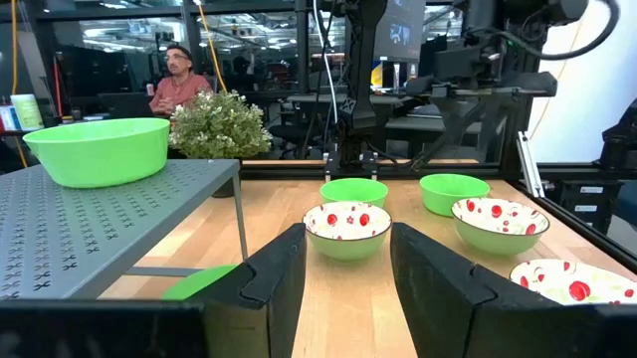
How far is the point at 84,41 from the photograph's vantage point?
298.7 centimetres

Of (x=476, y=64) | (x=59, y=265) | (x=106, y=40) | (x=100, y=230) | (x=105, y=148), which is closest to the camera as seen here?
(x=59, y=265)

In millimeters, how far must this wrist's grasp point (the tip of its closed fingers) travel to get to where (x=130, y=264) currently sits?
149

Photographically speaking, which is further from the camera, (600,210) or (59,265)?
(600,210)

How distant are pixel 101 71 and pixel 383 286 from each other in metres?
3.650

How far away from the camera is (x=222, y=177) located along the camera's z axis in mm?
331

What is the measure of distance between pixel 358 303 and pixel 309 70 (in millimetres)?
1260

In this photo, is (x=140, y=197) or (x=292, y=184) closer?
(x=140, y=197)

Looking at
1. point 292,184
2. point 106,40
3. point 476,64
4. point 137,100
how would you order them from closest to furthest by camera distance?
1. point 476,64
2. point 292,184
3. point 137,100
4. point 106,40

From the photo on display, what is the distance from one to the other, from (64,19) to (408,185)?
3713 mm

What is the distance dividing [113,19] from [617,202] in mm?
3770

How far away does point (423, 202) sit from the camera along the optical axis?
60.4 centimetres

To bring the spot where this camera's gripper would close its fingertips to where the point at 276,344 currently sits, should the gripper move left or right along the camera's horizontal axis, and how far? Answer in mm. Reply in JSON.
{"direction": "left", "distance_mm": 19}

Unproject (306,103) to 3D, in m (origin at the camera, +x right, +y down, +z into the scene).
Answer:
(-0.071, -0.369, 1.501)

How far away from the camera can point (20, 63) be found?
2802mm

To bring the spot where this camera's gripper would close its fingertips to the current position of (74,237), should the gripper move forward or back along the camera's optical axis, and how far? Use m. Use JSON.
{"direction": "forward", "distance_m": 0.093}

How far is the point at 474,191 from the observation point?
59.4 centimetres

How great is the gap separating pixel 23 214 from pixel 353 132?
565mm

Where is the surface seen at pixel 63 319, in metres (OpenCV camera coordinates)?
(-0.028, 0.015, 0.034)

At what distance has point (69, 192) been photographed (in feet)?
0.928

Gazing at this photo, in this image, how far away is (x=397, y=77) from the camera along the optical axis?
136.0 cm

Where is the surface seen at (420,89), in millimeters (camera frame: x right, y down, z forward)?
(149, -140, 484)

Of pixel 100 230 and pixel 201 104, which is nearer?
pixel 100 230

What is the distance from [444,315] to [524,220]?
46.4 cm

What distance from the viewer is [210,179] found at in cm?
31.3

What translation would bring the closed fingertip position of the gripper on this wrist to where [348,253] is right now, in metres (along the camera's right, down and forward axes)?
(0.025, 0.071, 0.305)

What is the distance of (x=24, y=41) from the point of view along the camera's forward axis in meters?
2.824
